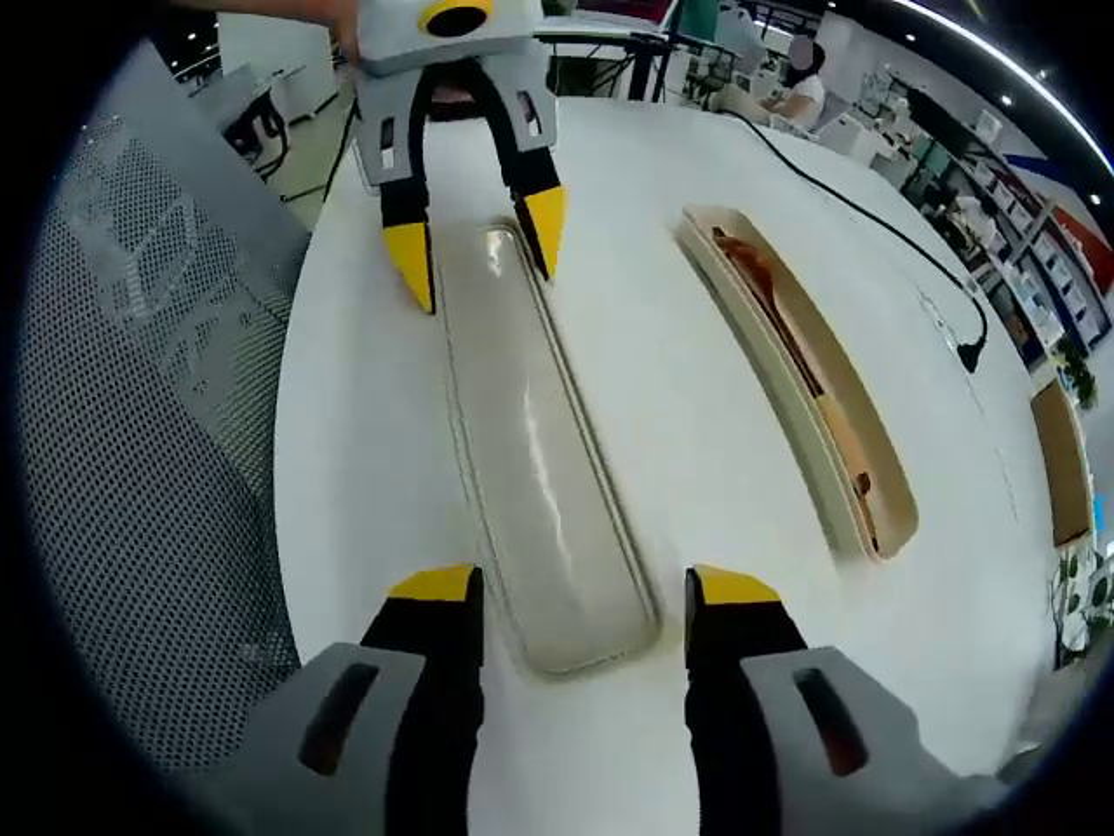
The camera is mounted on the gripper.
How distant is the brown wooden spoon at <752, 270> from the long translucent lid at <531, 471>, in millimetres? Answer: 177 mm
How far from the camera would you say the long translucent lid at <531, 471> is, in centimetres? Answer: 14.3 cm
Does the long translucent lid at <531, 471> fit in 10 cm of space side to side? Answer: yes
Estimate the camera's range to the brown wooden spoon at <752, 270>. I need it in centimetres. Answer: 19.9 cm
